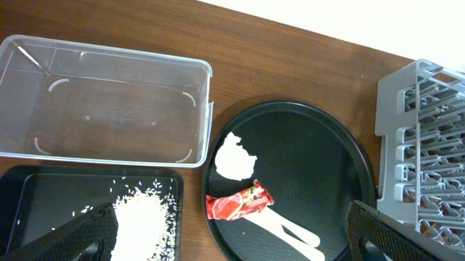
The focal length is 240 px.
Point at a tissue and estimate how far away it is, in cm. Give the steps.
Pixel: (234, 155)
Edges: (218, 149), (253, 170)
Size in the image = √((253 − 218)² + (170 − 149)²) = 41 px
Real size ≈ 8.3 cm
Depth = focal length × real size / size in the image = 240 × 8.3 / 41 = 48.6 cm
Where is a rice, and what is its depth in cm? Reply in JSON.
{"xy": [142, 220], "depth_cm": 40.5}
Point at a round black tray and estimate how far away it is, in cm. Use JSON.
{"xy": [312, 146], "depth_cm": 51.7}
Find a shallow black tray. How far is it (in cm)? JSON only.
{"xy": [43, 196], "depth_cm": 38.6}
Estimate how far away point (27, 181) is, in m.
0.39
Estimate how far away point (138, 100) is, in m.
0.47
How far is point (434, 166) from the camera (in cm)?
51.1
